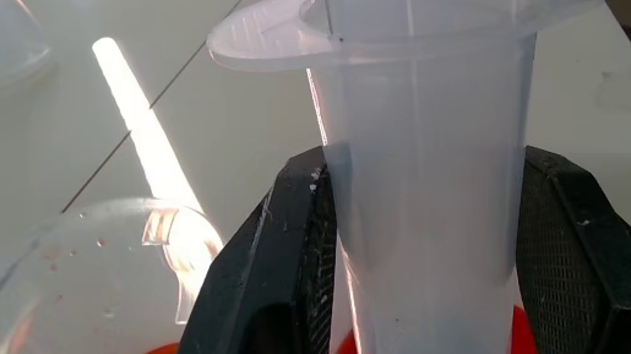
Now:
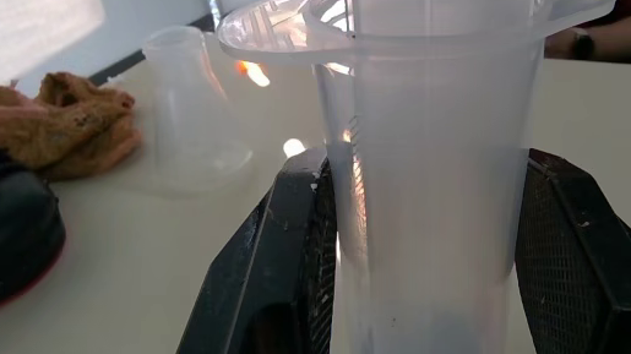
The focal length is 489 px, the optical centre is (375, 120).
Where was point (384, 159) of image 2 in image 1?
moved
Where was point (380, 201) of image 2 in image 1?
moved
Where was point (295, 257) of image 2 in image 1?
on the gripper
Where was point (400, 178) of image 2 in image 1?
moved
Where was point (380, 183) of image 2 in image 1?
moved
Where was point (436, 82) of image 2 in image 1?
moved
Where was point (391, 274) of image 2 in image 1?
moved
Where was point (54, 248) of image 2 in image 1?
out of view
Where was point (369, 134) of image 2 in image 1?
moved
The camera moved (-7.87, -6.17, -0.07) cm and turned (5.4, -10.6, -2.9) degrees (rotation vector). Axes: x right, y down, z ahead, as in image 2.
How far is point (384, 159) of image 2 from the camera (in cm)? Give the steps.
Same point in image 1: it moved, so can't triangulate
Depth ≈ 7.7 cm
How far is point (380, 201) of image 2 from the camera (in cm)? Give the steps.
Same point in image 1: it moved, so can't triangulate
Depth ≈ 8.1 cm
